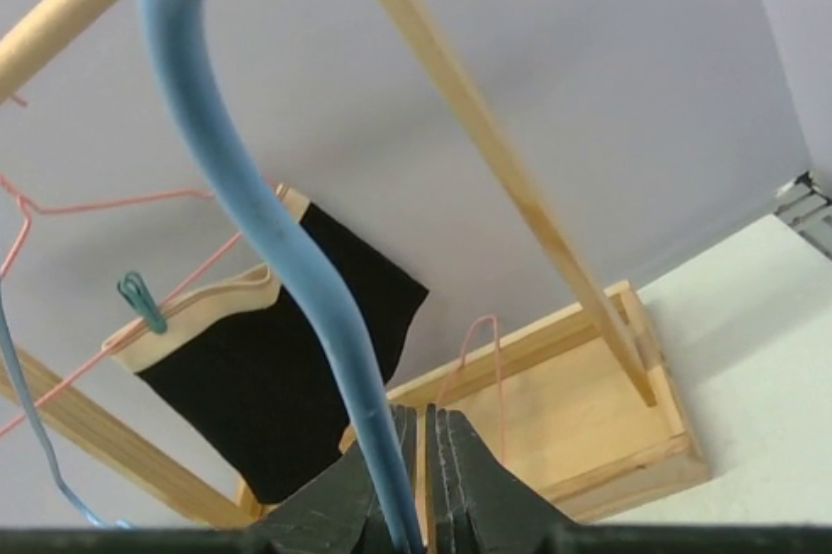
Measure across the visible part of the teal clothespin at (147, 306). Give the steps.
Real size ≈ 5.6 cm
Opposite edges: (124, 277), (166, 329)
Apparent size = √((166 - 124)² + (329 - 277)²) = 67 px
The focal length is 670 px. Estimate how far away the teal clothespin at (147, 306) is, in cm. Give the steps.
Depth = focal length · real size / apparent size = 670 · 5.6 / 67 = 56.0 cm
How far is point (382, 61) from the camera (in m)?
0.630
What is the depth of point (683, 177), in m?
0.743
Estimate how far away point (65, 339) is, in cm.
77.3
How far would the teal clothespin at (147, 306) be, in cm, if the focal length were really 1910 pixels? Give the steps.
Depth = focal length · real size / apparent size = 1910 · 5.6 / 67 = 159.6 cm
